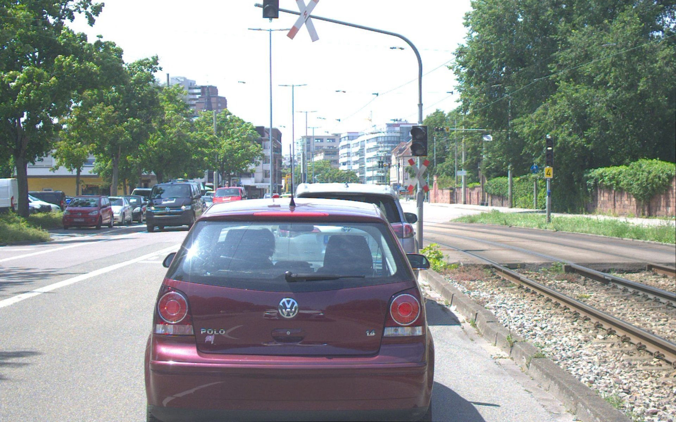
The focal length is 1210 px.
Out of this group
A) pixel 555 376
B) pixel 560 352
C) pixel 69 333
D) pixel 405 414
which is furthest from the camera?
pixel 69 333

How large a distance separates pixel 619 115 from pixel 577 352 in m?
56.9

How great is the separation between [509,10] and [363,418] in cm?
6577

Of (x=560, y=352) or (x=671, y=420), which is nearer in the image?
(x=671, y=420)

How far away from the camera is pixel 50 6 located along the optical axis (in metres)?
49.5

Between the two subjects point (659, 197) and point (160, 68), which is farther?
point (160, 68)

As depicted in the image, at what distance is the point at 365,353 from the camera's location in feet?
20.7

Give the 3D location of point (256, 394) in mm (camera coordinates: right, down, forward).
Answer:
(-406, 957, 6190)

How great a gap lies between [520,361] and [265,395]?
17.8ft

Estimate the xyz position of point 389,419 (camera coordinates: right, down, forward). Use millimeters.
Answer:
(276, 1087, 6201)

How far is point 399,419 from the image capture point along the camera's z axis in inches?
246

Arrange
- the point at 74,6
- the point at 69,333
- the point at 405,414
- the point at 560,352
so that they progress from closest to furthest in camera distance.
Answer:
the point at 405,414 < the point at 560,352 < the point at 69,333 < the point at 74,6

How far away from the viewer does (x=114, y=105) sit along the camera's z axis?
61970 millimetres

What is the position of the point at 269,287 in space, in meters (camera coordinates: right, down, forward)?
(-0.35, 0.42, 6.38)

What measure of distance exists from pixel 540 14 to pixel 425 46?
4310 cm

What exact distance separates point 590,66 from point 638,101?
3.96m

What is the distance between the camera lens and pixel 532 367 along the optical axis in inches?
420

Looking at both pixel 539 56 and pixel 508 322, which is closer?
pixel 508 322

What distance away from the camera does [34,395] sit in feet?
29.2

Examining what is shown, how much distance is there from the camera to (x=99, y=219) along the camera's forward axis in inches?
2044

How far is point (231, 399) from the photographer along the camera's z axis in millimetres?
6191

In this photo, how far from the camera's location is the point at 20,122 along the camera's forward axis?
160 feet

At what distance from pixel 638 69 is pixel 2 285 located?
51943 mm
